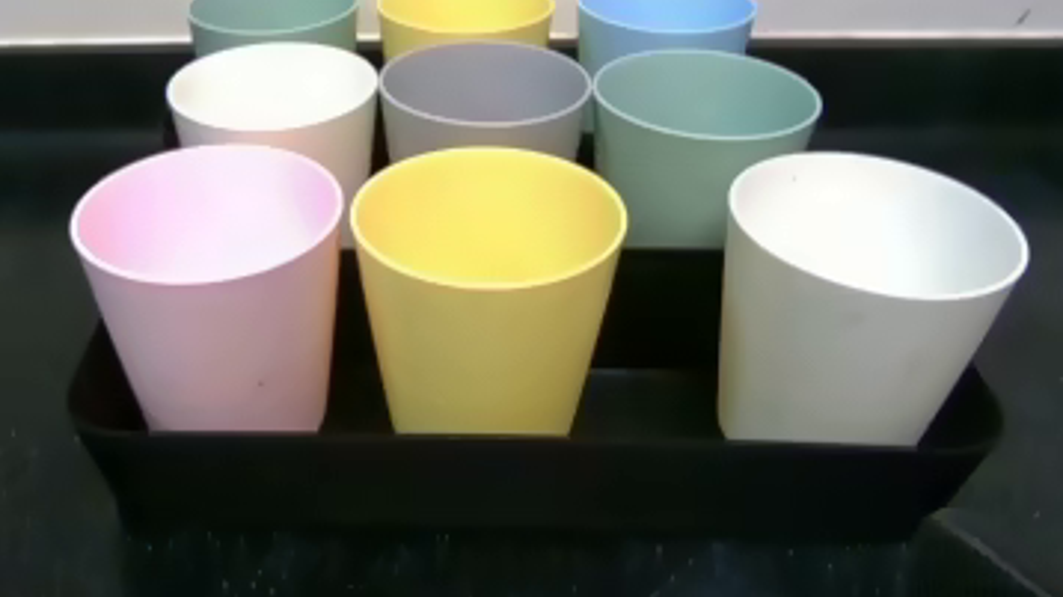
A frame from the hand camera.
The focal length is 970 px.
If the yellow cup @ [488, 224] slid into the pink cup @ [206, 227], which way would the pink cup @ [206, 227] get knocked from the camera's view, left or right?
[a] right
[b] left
[b]
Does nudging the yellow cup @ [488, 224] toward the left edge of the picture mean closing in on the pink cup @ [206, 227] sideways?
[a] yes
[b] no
[a]
